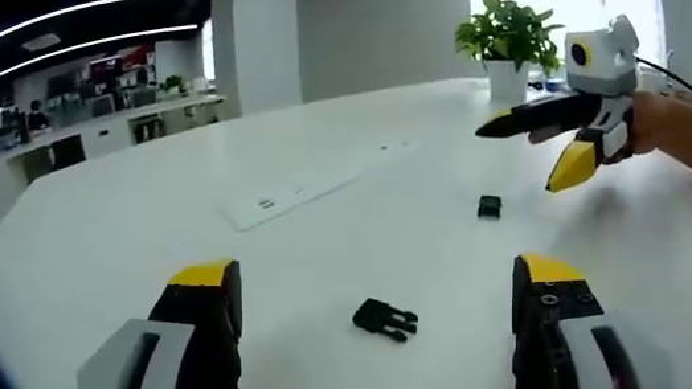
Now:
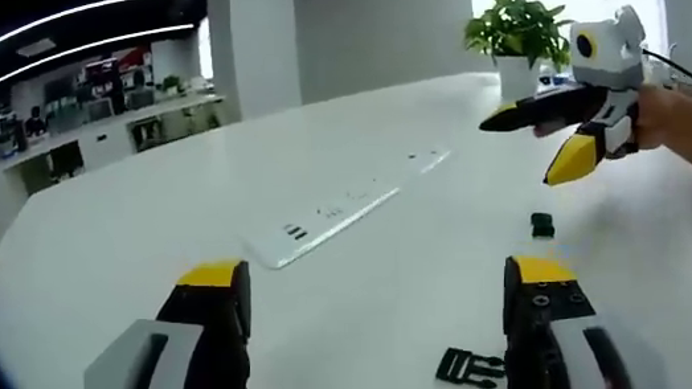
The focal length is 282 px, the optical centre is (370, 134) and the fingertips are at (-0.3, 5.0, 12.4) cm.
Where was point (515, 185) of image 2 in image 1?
[508, 181]
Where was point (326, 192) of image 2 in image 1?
[319, 183]
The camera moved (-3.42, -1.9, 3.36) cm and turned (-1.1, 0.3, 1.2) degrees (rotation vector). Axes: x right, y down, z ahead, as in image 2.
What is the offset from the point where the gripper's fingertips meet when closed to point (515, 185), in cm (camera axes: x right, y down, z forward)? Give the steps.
Same point in image 1: (508, 181)
Lens distortion: too large to triangulate
Depth by eye ≈ 28.0 cm
Right of the camera ≈ 16.1 cm
Down from the camera ≈ 5.7 cm
Offset = (right, down, depth) - fingertips = (16.1, 5.7, 28.0) - (-0.3, 5.0, 12.4) = (16.4, 0.7, 15.6) cm
Between the fingers? no
